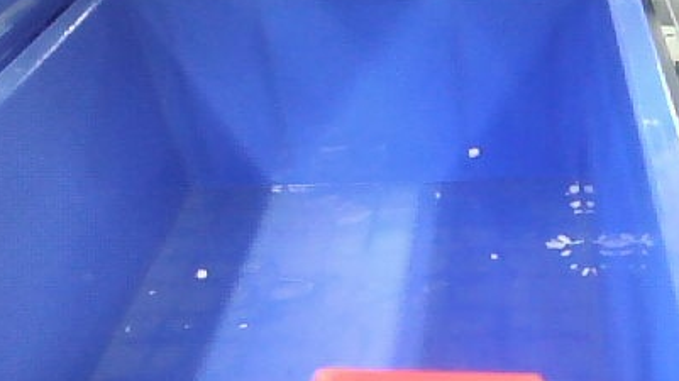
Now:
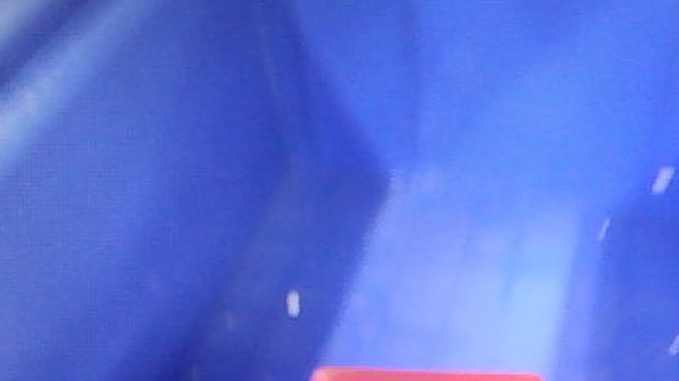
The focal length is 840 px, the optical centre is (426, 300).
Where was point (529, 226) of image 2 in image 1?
[379, 197]
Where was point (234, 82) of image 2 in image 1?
[134, 105]
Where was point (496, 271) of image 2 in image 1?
[355, 228]
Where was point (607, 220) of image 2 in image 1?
[438, 187]
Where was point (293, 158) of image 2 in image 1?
[190, 173]
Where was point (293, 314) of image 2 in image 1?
[198, 275]
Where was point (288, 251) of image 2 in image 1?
[191, 236]
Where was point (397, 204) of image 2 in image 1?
[275, 195]
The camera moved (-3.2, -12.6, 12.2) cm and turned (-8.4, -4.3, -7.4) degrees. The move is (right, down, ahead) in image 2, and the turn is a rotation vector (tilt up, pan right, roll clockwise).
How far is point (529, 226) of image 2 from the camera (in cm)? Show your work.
Same point in image 1: (379, 197)
Lens distortion: small
With the camera's turn undone = (379, 197) rotated by (8.4, 4.3, 7.4) degrees = (464, 68)
Parallax in y = 68 − 226 = -158 px
Pixels from centre = 68 − 300 = -232 px
Depth = (focal length × move down − pixels from centre × move ahead) ÷ parallax = (840 × (-12.6) − (-232) × 12.2) ÷ (-158) = (-10584 − (-2830.4)) ÷ (-158) = -7753.6 ÷ (-158) = 49.1 cm
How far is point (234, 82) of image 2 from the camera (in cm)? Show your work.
Same point in image 1: (134, 105)
Lens distortion: small
With the camera's turn undone = (134, 105) rotated by (8.4, 4.3, 7.4) degrees = (227, -58)
Parallax in y = -58 − 82 = -140 px
Pixels from centre = -58 − 300 = -358 px
Depth = (focal length × move down − pixels from centre × move ahead) ÷ parallax = (840 × (-12.6) − (-358) × 12.2) ÷ (-140) = (-10584 − (-4367.6)) ÷ (-140) = -6216.4 ÷ (-140) = 44.4 cm
